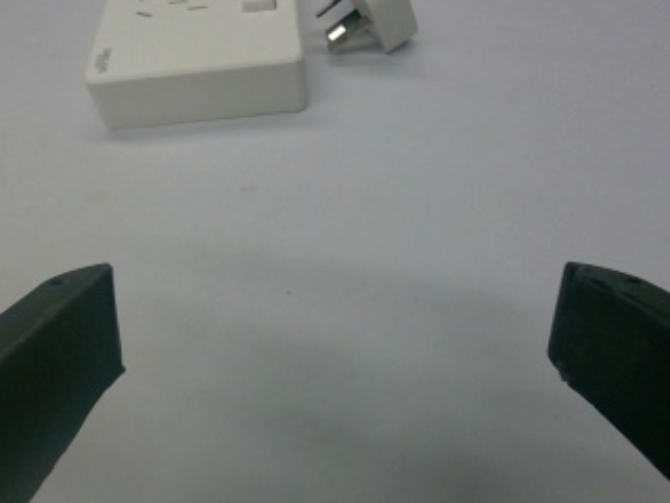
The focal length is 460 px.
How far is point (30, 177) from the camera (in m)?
0.183
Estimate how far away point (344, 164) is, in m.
0.173
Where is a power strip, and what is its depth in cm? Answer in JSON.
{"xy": [197, 59], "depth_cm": 17.7}
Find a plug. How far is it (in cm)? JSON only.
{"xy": [384, 22], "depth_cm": 18.8}
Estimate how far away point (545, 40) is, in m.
0.204
